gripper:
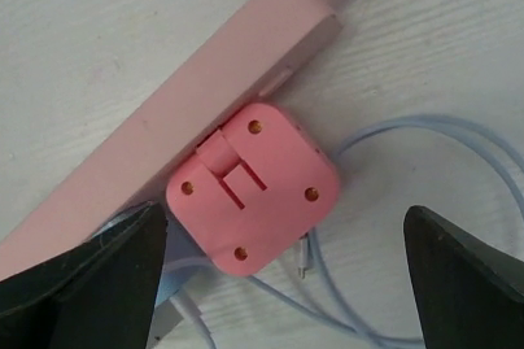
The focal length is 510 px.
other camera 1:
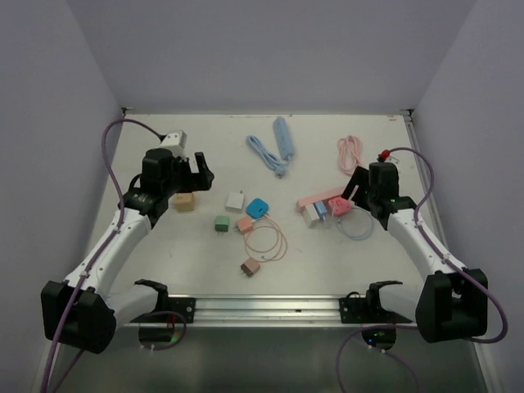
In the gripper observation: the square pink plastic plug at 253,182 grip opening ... 6.5 centimetres
